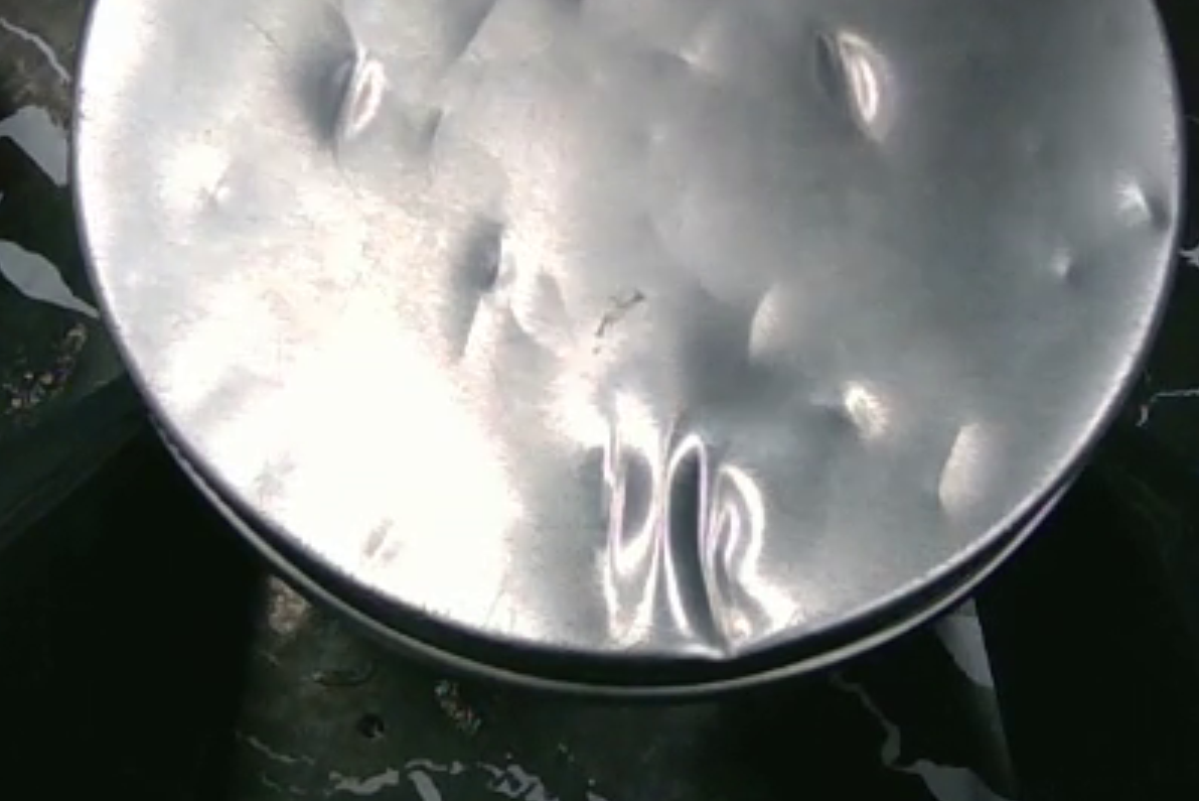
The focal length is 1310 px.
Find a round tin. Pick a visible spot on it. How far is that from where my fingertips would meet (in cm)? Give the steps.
Where the fingertips would meet: at (607, 368), depth ~ 14.9 cm
Round tin: at (626, 125), depth ~ 9.1 cm
Ahead = object depth - fingertip depth = 9.1 - 14.9 = -5.8 cm
Right of the fingertips ~ 0.2 cm
Down from the fingertips ~ -2.4 cm
Total distance = sqrt(ahead**2 + right**2 + down**2) = sqrt((-5.8)**2 + 0.2**2 + (-2.4)**2) = 6.3 cm
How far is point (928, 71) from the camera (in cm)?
9.3
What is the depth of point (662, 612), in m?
0.079
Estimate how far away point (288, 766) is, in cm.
7.4
